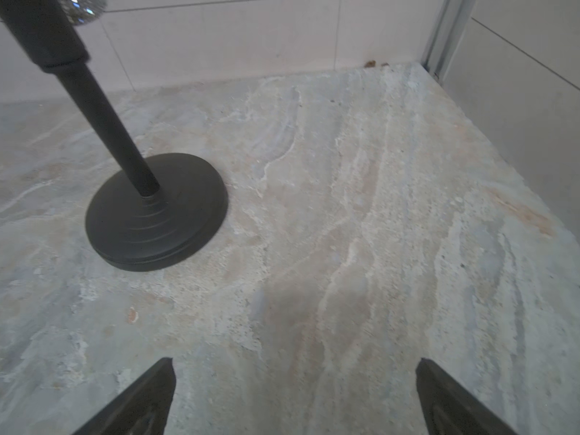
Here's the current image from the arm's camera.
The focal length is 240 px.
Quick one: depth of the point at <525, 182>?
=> I'd estimate 22.8 centimetres.
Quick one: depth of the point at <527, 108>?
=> I'd estimate 27.0 centimetres.
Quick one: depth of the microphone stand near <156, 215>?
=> I'd estimate 20.4 centimetres.
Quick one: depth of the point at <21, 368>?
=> I'd estimate 15.4 centimetres.
